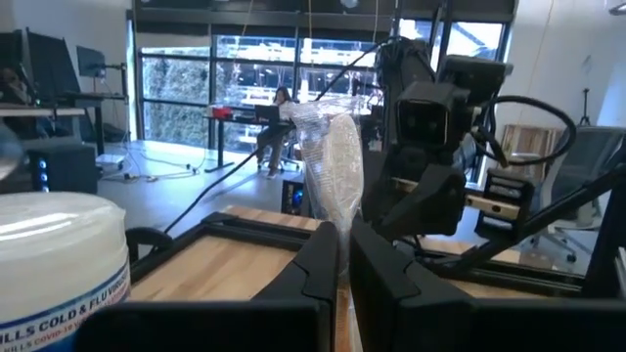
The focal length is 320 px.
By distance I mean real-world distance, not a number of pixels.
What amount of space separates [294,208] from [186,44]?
355.2cm

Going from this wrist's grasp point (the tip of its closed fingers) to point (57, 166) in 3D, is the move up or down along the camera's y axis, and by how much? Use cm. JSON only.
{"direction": "up", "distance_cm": 13.6}

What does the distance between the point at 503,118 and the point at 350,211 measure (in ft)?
14.126

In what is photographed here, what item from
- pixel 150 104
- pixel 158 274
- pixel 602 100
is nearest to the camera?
pixel 158 274

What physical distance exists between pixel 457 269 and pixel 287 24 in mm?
4378

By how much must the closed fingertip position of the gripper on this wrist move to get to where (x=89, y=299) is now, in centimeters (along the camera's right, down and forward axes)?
(-13.0, 4.5, 5.7)

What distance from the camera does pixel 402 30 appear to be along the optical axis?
3.895m

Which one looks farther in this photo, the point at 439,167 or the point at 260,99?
the point at 260,99

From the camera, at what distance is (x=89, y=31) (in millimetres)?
4143

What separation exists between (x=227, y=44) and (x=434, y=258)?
183.71 inches

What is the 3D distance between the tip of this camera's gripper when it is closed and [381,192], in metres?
0.168

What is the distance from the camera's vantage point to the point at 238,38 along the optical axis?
175.21 inches

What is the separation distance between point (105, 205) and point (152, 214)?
9.665 feet

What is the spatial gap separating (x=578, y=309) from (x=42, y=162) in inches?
152.54

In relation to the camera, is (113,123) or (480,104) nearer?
(480,104)

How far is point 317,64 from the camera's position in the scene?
13.905 feet

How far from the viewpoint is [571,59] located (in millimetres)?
3355

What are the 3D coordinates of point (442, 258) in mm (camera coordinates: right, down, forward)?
(237, 148, 587)

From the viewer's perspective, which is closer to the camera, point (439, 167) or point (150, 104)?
point (439, 167)

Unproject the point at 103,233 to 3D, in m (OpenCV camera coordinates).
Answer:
(-0.118, 0.030, 0.175)

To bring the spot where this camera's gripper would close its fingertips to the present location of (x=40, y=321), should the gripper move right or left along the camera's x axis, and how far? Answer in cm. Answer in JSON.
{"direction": "left", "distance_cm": 13.9}

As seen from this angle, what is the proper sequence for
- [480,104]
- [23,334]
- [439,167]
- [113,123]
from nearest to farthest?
[23,334] → [439,167] → [480,104] → [113,123]

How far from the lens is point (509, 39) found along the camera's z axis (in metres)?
3.510

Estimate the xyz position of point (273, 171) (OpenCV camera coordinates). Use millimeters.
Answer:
(-527, -93, 4019)

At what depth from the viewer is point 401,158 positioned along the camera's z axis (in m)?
0.289

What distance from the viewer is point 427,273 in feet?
0.226

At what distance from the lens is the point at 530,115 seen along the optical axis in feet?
11.830
